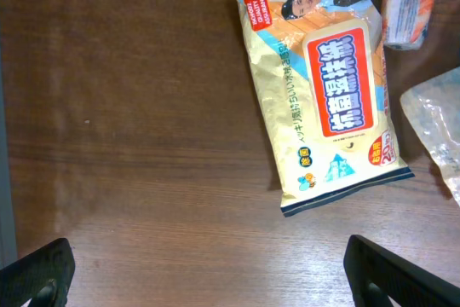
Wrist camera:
(1) In the wrist image, what vertical offset does the yellow packet at x=313, y=41 have from the end effector's pointing axis? Round it. Write numbers in words.
Solution: six centimetres up
(2) Where's the yellow packet at x=313, y=41 relative to the claw, left or right?
Solution: right
(3) What advance is still needed to bring the fingertips level with the yellow packet at x=313, y=41? Round it. Write numbers in words.
Solution: eighteen centimetres
